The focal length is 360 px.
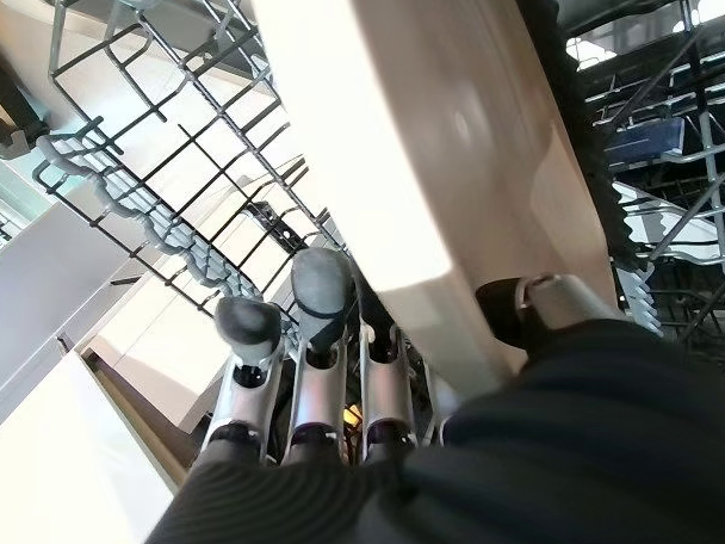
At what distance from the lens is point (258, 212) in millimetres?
433

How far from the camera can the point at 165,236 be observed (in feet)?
0.929

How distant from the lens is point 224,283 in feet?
1.055

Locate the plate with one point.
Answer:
[451,160]

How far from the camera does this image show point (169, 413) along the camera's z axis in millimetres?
422

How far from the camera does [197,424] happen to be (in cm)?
39.7

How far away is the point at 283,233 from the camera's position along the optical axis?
0.445m
